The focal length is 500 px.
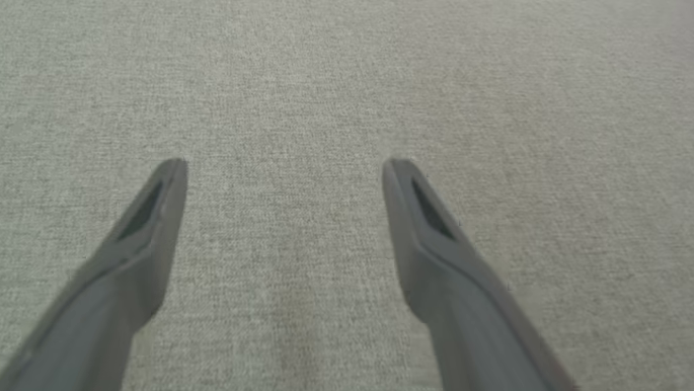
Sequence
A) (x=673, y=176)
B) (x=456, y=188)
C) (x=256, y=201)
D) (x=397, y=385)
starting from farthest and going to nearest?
1. (x=673, y=176)
2. (x=456, y=188)
3. (x=256, y=201)
4. (x=397, y=385)

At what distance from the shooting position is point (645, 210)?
21.6cm

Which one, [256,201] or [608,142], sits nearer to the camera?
[256,201]

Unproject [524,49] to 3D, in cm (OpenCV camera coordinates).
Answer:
(9.6, -8.0, 27.5)

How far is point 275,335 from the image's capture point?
0.150m

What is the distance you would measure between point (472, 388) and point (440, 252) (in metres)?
0.020

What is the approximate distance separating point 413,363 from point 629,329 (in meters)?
0.079

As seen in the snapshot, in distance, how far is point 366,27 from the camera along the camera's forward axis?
0.257m

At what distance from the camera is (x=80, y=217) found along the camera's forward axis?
0.155 metres

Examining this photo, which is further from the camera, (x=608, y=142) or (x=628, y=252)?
(x=608, y=142)

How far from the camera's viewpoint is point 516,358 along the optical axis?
0.068m

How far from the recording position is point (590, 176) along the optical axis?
22.0cm

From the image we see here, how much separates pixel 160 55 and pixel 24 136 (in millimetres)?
69

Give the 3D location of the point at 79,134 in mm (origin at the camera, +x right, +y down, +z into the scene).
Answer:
(-101, -22, 174)

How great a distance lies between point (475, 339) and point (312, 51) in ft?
0.615

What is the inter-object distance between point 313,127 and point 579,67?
162mm

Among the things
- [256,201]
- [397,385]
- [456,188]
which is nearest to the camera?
[397,385]

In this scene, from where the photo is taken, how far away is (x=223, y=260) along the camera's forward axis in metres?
0.159

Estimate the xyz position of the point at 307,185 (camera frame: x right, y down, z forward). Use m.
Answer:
(-0.015, -0.004, 0.183)

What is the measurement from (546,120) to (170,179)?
19.3 cm

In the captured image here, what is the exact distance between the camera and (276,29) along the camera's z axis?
0.240 m

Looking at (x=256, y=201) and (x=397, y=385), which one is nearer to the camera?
(x=397, y=385)

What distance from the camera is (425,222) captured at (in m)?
0.088
